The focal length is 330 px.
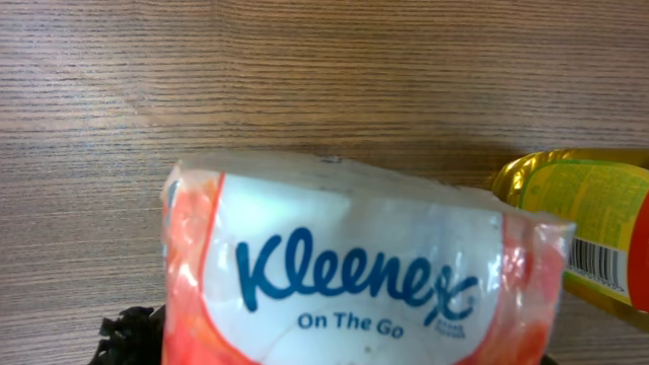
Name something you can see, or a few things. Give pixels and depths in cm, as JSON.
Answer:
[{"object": "pack", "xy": [345, 274], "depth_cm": 5.8}]

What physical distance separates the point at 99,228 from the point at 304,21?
0.482 ft

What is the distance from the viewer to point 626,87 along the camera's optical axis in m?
0.185

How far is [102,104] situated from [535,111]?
22.7 centimetres

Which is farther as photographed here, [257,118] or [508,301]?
[257,118]

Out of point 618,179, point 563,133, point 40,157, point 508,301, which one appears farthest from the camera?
point 563,133

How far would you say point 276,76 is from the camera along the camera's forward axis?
166 mm

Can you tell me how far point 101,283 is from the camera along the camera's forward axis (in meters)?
0.167

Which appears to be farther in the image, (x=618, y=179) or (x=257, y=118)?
(x=257, y=118)

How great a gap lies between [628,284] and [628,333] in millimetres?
146

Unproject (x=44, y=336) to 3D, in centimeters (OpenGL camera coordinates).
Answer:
(-14.4, -7.8, -16.7)

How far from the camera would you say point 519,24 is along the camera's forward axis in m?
0.176

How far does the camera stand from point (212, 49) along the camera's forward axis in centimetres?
16.2

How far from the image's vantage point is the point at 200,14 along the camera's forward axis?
160 millimetres

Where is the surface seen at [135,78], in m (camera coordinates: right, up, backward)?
(-0.093, 0.052, -0.160)

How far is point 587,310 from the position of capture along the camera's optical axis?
7.80 inches

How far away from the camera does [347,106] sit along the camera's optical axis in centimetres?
17.0

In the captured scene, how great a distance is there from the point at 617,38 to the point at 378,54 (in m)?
0.136
